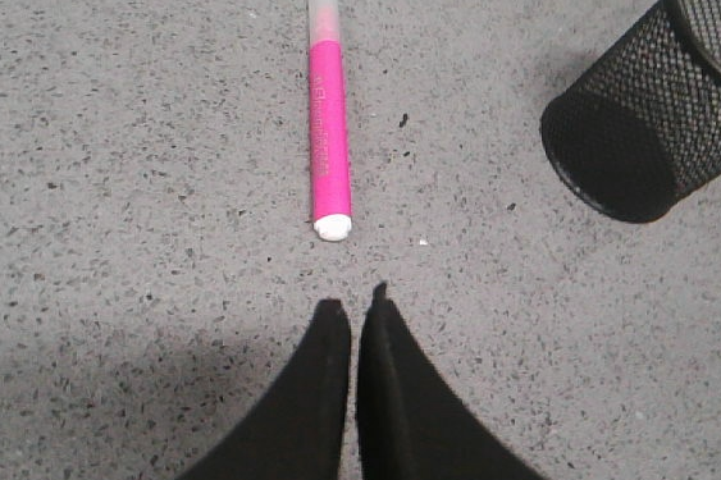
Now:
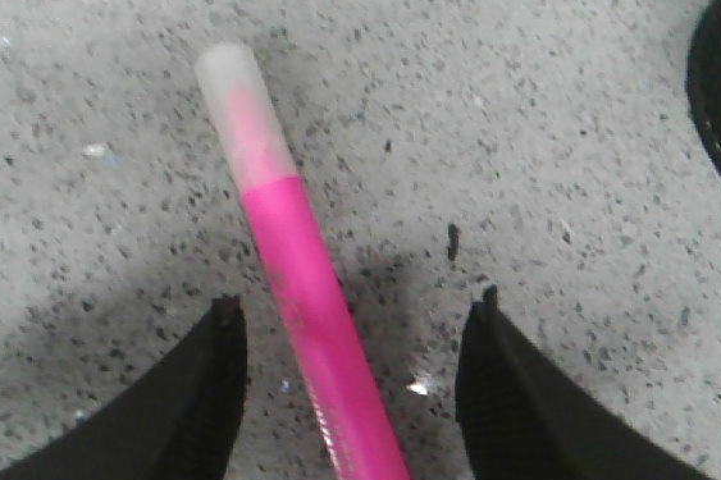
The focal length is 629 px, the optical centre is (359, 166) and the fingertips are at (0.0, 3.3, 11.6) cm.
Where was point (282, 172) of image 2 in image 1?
[335, 41]
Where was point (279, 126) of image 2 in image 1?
[338, 32]
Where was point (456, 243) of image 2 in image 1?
[405, 122]
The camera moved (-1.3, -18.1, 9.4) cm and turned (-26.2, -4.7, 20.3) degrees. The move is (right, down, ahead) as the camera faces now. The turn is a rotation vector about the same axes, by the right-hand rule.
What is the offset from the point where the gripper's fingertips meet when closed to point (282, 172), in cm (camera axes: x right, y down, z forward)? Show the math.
Same point in image 1: (335, 41)
Lens distortion: small
With the camera's turn undone = (335, 41) rotated by (26.2, 4.7, -20.3) degrees = (277, -295)
Shift in y = -295 − 172 = -467 px
Pixels from centre = -295 − 166 = -461 px
Depth = (focal length × move down − pixels from centre × move ahead) / shift = (629 × (-18.1) − (-461) × 9.4) / (-467) = (-11384.9 − (-4333.4)) / (-467) = -7051.5 / (-467) = 15.1 cm
Right of the camera = (x − centre x) × depth / focal length = (282 − 359) × 15.1 / 629 = -1.8 cm
Down from the camera = (y − centre y) × depth / focal length = (172 − 166) × 15.1 / 629 = 0.1 cm
From the fingertips = (right, down, depth) − fingertips = (-1.8, 0.1, 15.1) − (0.0, 3.3, 11.6) = (-1.8, -3.2, 3.5) cm
Between the fingers? no
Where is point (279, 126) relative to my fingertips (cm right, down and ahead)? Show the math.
Same point in image 1: (338, 32)
Lens distortion: small
With the camera's turn undone = (338, 32) rotated by (26.2, 4.7, -20.3) degrees = (276, -310)
Shift in y = -310 − 126 = -436 px
Pixels from centre = -310 − 166 = -476 px
Depth = (focal length × move down − pixels from centre × move ahead) / shift = (629 × (-18.1) − (-476) × 9.4) / (-436) = (-11384.9 − (-4474.4)) / (-436) = -6910.5 / (-436) = 15.8 cm
Right of the camera = (x − centre x) × depth / focal length = (279 − 359) × 15.8 / 629 = -2.0 cm
Down from the camera = (y − centre y) × depth / focal length = (126 − 166) × 15.8 / 629 = -1.0 cm
From the fingertips = (right, down, depth) − fingertips = (-2.0, -1.0, 15.8) − (0.0, 3.3, 11.6) = (-2.0, -4.3, 4.2) cm
Between the fingers? no
